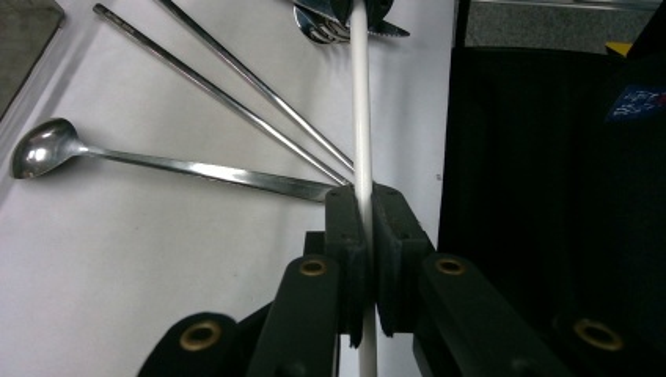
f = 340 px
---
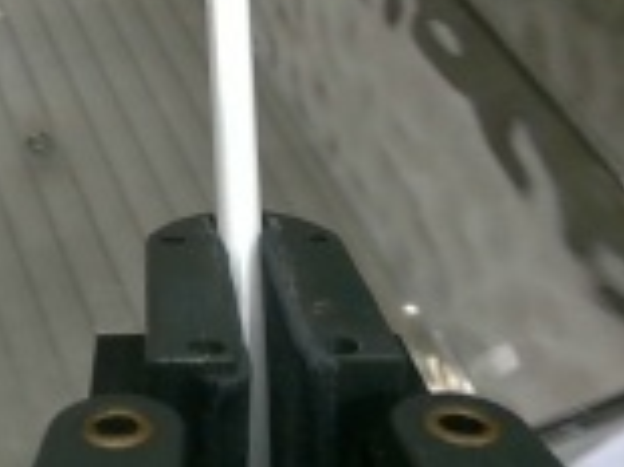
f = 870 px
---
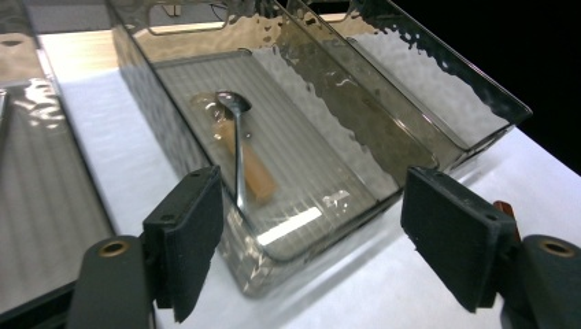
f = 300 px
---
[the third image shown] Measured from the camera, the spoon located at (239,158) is 25.4 cm away.
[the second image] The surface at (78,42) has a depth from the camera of 25.5 cm.
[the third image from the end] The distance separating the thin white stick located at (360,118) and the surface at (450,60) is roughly 11.6 cm.
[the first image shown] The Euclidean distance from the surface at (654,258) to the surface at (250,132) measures 20.7 cm.
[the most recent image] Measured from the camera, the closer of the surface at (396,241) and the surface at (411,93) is the surface at (396,241).
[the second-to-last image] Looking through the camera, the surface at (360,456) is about 7.9 cm away.
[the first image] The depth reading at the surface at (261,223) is 16.3 cm.
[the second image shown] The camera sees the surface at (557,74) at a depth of 24.2 cm.
